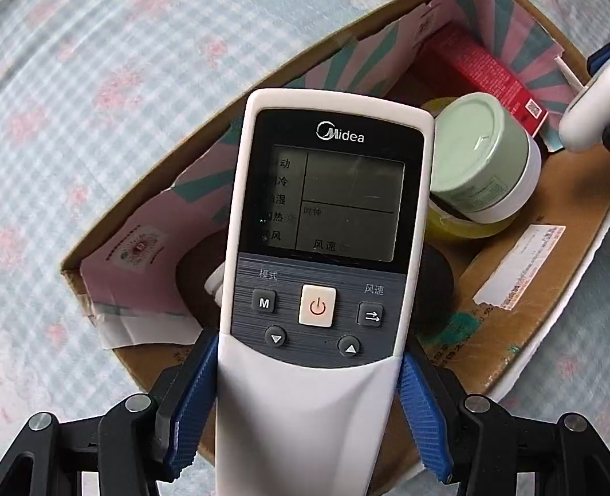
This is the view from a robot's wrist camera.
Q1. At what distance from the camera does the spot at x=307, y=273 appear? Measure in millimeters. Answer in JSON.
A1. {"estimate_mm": 104}

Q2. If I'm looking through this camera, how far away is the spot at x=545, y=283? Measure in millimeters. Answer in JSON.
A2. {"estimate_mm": 152}

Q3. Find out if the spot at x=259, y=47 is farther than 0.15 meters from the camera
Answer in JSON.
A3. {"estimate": true}

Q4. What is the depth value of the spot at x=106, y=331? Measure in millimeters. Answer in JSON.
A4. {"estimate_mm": 139}

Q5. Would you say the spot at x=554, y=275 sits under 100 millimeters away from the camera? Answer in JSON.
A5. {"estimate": false}

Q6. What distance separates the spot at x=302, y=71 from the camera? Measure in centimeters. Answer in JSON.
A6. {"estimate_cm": 15.7}

